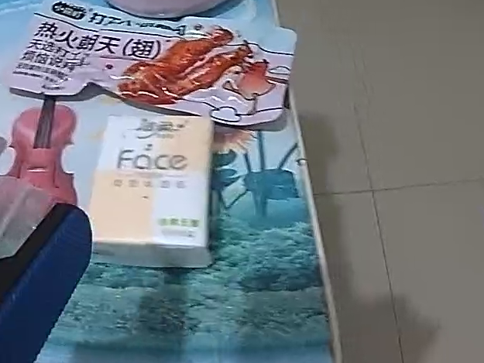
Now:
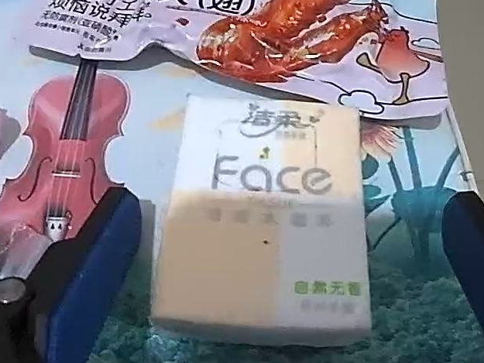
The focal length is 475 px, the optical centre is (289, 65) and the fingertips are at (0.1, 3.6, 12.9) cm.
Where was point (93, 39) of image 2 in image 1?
[52, 81]
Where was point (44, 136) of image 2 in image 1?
[22, 147]
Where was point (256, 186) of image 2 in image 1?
[142, 166]
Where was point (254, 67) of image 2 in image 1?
[155, 95]
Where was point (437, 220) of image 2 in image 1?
[274, 190]
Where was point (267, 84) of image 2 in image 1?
[163, 106]
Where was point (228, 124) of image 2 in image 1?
[129, 131]
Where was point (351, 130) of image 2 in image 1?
[205, 131]
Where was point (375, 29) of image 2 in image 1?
[239, 63]
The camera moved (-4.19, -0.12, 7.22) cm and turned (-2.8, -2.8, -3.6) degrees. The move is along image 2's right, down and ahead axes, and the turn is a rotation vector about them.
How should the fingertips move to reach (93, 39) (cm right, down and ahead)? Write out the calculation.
Match in image 1: (52, 81)
Lens distortion: too large to triangulate
Depth ≈ 15.3 cm
Right of the camera ≈ -6.7 cm
Down from the camera ≈ -0.9 cm
From the fingertips = (right, down, depth) - fingertips = (-6.7, -0.9, 15.3) - (0.1, 3.6, 12.9) = (-6.8, -4.5, 2.4) cm
Is that point where the fingertips would close? no
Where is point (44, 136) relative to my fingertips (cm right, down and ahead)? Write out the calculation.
Match in image 1: (22, 147)
Lens distortion: too large to triangulate
Depth ≈ 13.5 cm
Right of the camera ≈ -7.8 cm
Down from the camera ≈ 2.2 cm
From the fingertips = (right, down, depth) - fingertips = (-7.8, 2.2, 13.5) - (0.1, 3.6, 12.9) = (-7.9, -1.4, 0.6) cm
Is that point where the fingertips would close? no
